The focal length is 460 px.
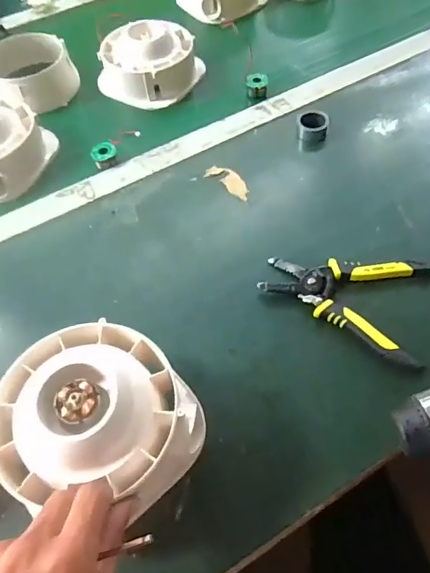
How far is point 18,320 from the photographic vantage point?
18.34 inches

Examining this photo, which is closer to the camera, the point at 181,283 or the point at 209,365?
the point at 209,365

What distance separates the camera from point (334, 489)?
36.6cm

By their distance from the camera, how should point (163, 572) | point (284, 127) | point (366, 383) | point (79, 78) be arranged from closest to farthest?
point (163, 572)
point (366, 383)
point (284, 127)
point (79, 78)

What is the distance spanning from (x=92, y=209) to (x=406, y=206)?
0.352 m

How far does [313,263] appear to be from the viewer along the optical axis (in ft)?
1.539

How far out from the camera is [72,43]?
2.406 feet

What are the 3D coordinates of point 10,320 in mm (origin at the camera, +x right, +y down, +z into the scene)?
(-203, 34, 466)

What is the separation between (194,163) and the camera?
574 millimetres

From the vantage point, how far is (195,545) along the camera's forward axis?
35.0cm

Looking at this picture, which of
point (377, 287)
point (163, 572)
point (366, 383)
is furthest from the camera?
point (377, 287)

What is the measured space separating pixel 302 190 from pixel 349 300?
16.4 centimetres

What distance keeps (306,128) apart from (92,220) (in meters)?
0.283

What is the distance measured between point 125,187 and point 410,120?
365mm

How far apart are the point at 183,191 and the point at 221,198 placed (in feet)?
0.154

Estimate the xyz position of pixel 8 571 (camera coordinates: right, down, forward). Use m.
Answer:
(-0.097, 0.134, 0.221)

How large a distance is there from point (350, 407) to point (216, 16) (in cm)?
64.2

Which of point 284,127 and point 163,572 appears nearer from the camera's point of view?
point 163,572

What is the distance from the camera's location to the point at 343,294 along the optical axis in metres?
0.448

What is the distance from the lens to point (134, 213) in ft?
1.752

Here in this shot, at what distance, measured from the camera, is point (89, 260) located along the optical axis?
0.501 meters

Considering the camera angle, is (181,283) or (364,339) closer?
(364,339)

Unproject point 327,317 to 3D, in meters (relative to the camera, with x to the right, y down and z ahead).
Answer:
(0.106, 0.029, 0.434)
